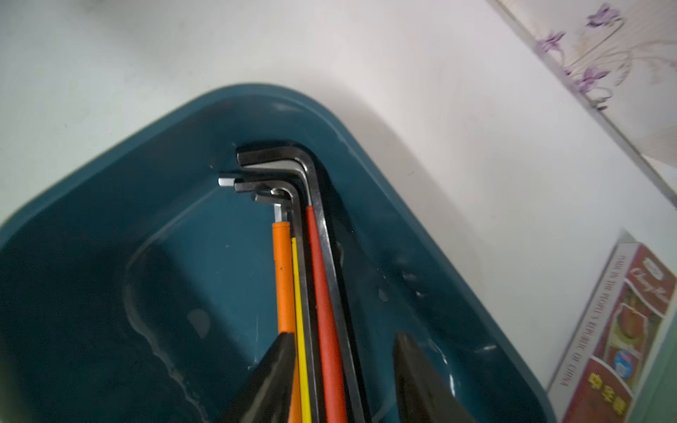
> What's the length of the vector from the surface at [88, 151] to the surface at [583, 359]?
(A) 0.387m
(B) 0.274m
A
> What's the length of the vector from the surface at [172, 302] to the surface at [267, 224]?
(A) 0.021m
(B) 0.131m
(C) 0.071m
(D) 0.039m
C
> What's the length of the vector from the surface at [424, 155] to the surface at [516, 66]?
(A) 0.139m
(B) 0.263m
A
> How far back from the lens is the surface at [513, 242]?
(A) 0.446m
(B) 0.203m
B
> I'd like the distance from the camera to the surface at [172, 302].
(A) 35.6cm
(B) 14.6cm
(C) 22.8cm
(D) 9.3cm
B
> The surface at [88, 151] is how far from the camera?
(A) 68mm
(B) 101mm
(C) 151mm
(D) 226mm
C
